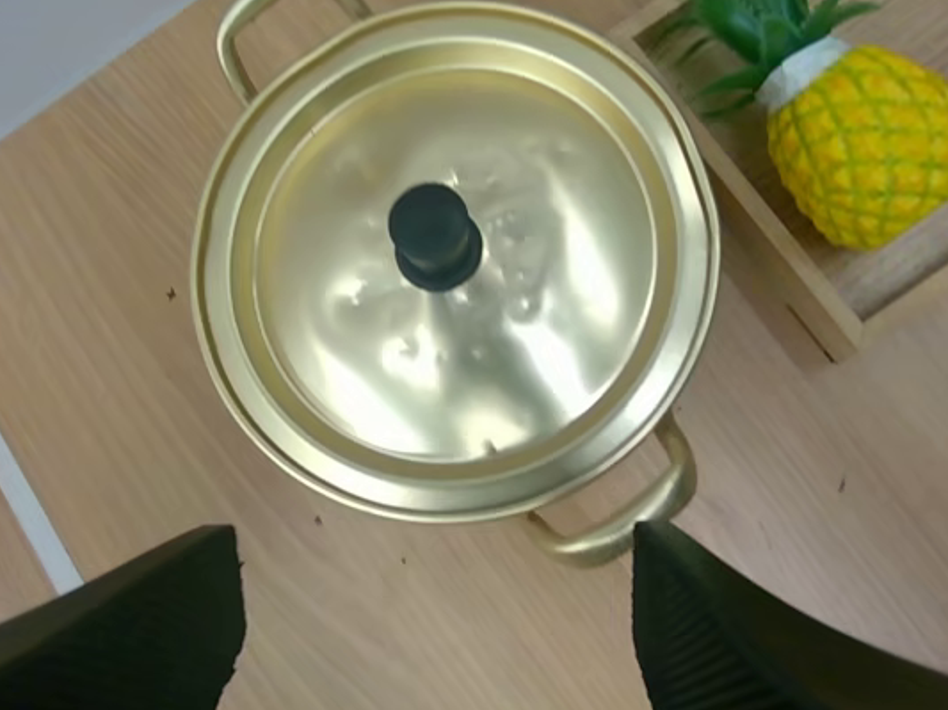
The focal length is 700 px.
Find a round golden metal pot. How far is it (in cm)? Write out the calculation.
Location: (685, 200)
Edges: (423, 521), (487, 2)
Size in the image = √((487 − 423)² + (521 − 2)²) = 523 px
Real size ≈ 16.9 cm
Distance from the camera = focal length × real size ÷ size in the image = 700 × 16.9 ÷ 523 = 22.6 cm
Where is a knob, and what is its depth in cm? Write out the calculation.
Location: (434, 235)
Edges: (406, 190), (459, 285)
Size in the image = √((459 − 406)² + (285 − 190)²) = 109 px
Real size ≈ 3.3 cm
Distance from the camera = focal length × real size ÷ size in the image = 700 × 3.3 ÷ 109 = 21.2 cm
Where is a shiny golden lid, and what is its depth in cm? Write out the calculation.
Location: (497, 324)
Edges: (198, 224), (718, 286)
Size in the image = √((718 − 198)² + (286 − 224)²) = 524 px
Real size ≈ 16.8 cm
Distance from the camera = focal length × real size ÷ size in the image = 700 × 16.8 ÷ 524 = 22.4 cm
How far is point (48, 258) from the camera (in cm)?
31.6
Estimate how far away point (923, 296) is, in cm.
25.2
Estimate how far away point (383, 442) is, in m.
0.22
